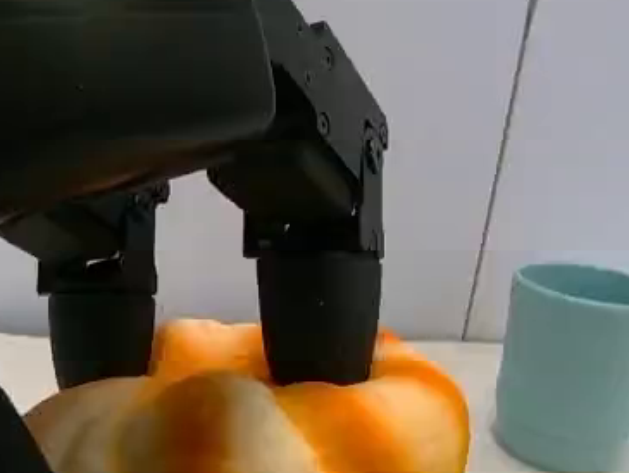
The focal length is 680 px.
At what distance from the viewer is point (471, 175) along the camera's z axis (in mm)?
485

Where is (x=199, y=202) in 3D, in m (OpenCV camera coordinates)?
(-0.080, -0.023, 0.473)

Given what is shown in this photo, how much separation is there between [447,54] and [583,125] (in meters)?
0.110

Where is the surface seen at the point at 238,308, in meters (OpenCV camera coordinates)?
(-0.057, 0.054, 0.502)

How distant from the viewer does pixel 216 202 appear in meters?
0.474

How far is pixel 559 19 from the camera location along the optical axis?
1.492 ft

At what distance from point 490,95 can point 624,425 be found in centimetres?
22.8

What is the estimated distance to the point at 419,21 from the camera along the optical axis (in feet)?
1.464

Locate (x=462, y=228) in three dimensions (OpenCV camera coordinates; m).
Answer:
(0.106, -0.005, 0.498)

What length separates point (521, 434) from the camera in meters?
0.367

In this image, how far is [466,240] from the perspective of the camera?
19.76 inches

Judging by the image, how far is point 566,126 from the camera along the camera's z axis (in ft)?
1.574

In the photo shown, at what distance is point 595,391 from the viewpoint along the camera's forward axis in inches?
13.53

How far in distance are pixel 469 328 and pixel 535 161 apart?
0.135m

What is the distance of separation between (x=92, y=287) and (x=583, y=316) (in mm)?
260

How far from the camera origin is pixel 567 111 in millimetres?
476
